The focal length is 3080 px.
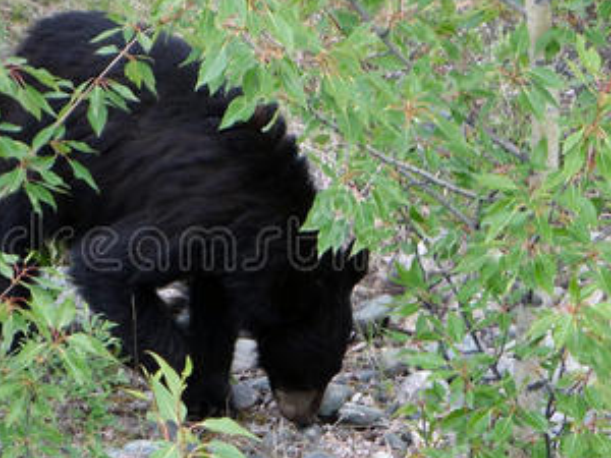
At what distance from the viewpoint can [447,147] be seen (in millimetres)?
6296

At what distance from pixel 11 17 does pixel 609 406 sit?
11.0 m

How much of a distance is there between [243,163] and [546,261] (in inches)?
214

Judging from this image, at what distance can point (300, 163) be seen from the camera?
425 inches

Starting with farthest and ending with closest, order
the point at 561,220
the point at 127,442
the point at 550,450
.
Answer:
the point at 127,442 → the point at 550,450 → the point at 561,220

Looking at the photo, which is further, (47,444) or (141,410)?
(141,410)

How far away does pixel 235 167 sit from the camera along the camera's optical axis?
421 inches

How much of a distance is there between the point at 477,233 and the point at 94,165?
203 inches

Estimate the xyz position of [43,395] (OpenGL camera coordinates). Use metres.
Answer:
(-0.58, -0.37, -6.78)

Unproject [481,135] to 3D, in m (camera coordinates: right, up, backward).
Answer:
(0.38, 0.20, -6.67)

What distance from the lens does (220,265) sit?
10.7 meters

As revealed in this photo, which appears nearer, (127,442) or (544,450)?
(544,450)

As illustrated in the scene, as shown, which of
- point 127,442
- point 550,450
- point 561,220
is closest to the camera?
point 561,220

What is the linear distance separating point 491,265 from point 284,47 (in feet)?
2.22

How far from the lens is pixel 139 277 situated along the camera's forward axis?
1080 cm

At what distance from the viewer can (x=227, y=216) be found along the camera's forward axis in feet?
34.8

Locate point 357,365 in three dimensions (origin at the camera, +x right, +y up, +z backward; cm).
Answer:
(20, -52, -1179)

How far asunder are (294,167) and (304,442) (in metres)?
0.97

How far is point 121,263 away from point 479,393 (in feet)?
15.6

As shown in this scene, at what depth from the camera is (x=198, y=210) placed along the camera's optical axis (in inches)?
420

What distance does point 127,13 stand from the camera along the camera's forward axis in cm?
649

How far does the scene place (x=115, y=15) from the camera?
6.52 metres

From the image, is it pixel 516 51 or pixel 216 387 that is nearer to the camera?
pixel 516 51
